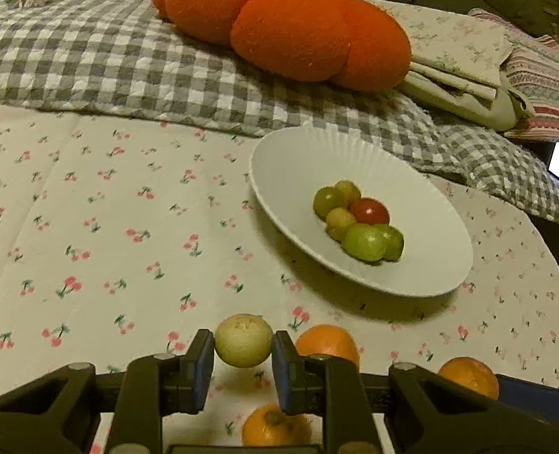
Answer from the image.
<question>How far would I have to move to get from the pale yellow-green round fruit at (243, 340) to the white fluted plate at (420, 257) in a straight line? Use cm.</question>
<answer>The distance is about 22.1 centimeters.</answer>
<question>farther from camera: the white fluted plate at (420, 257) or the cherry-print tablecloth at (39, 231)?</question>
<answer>The white fluted plate is farther.</answer>
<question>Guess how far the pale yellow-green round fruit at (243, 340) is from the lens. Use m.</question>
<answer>0.151 meters.</answer>
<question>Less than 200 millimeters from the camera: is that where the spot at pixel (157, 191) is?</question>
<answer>No.</answer>
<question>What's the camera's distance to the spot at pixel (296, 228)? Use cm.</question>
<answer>Roughly 28.9 centimeters from the viewpoint.</answer>
